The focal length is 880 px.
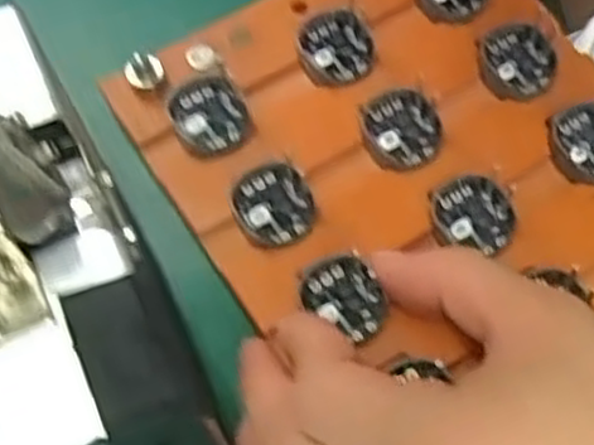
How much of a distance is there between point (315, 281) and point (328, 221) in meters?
0.02

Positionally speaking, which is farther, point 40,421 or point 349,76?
point 349,76

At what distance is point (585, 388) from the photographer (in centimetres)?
20.9

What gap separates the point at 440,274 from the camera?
0.25 metres

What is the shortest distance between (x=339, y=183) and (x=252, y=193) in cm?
2.9

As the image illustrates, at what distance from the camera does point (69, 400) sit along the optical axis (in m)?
0.20

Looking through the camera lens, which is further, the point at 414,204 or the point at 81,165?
the point at 414,204

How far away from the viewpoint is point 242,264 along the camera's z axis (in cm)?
28.6

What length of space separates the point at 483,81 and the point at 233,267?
108 mm

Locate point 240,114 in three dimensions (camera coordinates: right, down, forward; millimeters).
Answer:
(-18, -37, 305)

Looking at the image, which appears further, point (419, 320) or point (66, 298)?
point (419, 320)

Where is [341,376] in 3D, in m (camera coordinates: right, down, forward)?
(0.012, 0.039, 0.226)

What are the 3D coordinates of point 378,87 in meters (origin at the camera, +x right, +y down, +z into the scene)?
(0.029, -0.047, 0.306)

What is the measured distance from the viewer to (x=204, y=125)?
30.2 cm

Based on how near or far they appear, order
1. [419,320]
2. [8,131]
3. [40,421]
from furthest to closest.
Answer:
1. [419,320]
2. [8,131]
3. [40,421]

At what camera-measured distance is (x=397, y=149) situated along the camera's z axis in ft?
0.96

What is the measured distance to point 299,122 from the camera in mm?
303

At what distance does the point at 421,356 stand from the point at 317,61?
11.1 cm

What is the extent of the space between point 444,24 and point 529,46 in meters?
0.03

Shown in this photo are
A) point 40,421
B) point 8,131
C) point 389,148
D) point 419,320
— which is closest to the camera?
point 40,421

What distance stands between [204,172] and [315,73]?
0.05 m

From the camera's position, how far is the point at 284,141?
11.86 inches

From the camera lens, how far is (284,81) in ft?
1.03
